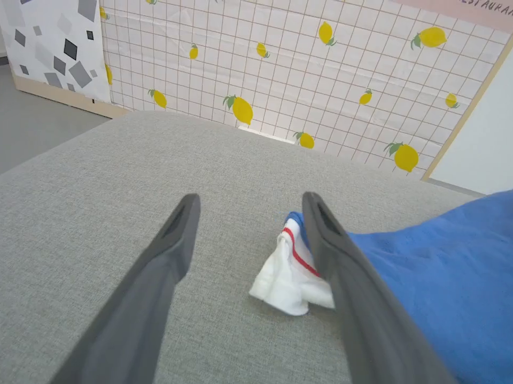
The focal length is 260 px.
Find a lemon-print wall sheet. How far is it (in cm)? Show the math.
Pixel: (350, 76)
Edges: (105, 17), (468, 105)
Size in pixels = sqrt((468 - 105)^2 + (105 - 17)^2) = 374 px
True size ≈ 121.8 cm
Depth = focal length * true size / size in pixels = 260 * 121.8 / 374 = 84.7 cm
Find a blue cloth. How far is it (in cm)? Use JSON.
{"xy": [480, 268], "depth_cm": 22.0}
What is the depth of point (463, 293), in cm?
20.5
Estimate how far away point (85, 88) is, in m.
1.10
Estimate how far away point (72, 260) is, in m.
0.20
